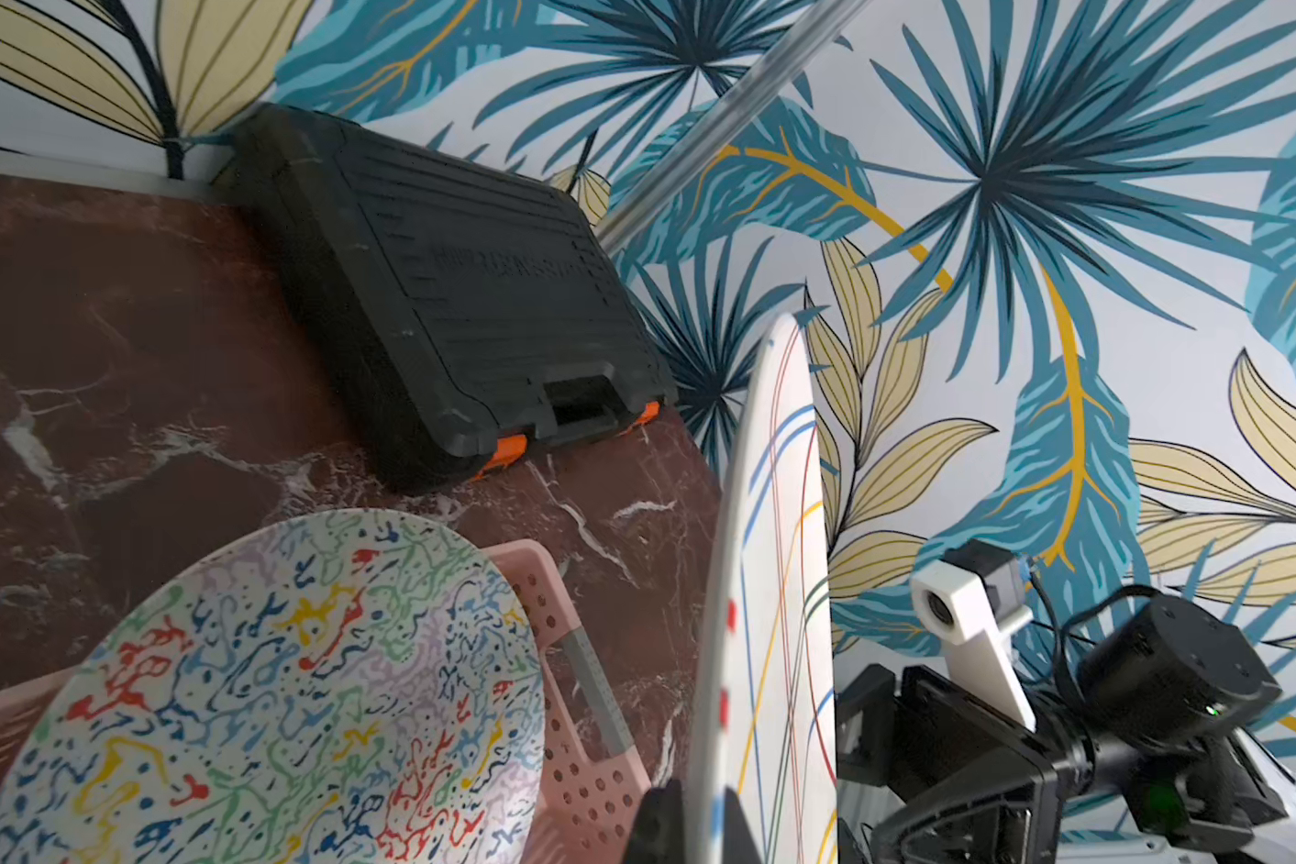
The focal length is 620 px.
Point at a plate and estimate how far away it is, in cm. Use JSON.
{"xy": [256, 825], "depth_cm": 26.3}
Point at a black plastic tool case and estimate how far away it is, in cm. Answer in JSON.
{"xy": [452, 286], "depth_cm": 48.7}
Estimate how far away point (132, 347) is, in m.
0.36
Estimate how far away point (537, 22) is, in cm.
52.8
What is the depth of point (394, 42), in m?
0.47
